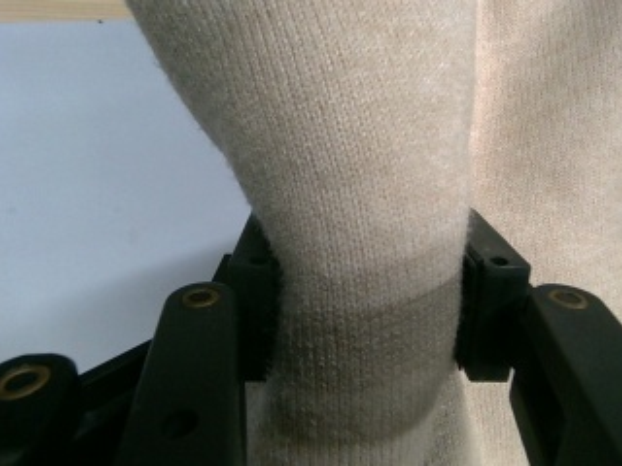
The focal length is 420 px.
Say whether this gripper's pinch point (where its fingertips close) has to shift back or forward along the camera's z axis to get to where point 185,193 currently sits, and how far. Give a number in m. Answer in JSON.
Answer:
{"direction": "forward", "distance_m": 0.180}

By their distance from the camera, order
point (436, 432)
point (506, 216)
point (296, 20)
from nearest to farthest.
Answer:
point (296, 20), point (436, 432), point (506, 216)

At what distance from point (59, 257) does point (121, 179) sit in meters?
0.059

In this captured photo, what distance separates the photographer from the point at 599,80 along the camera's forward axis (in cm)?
10.1

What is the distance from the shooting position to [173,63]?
7.0cm

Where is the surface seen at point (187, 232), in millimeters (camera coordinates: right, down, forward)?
(-82, -1, 288)

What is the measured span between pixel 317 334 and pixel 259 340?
1.2 cm

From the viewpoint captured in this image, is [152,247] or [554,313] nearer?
[554,313]

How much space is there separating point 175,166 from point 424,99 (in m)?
0.247

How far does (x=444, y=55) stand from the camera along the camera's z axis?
75mm

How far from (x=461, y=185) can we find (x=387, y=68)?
27 millimetres

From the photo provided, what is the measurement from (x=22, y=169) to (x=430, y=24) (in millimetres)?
255

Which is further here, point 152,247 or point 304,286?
point 152,247

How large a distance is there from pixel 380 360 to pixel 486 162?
6.2cm

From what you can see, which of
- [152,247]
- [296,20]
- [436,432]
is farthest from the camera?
[152,247]

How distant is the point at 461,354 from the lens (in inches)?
3.35

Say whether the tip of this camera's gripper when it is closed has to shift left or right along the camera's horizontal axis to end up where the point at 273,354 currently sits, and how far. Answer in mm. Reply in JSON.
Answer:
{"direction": "left", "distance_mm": 23}

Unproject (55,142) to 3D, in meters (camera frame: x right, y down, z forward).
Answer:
(-0.152, -0.054, 0.259)

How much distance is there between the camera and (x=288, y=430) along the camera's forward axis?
0.264ft

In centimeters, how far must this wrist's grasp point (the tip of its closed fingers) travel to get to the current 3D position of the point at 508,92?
5.9

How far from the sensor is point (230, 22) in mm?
63

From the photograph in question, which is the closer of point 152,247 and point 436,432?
point 436,432

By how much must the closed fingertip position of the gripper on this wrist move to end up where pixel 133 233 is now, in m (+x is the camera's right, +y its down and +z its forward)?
(-0.128, -0.001, 0.161)

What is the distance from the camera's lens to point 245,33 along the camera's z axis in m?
0.062

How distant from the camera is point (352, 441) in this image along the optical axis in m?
0.078

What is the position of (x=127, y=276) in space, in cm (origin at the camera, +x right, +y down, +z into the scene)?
(-11.3, 2.7, 26.7)

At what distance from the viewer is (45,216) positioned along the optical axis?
0.252 meters
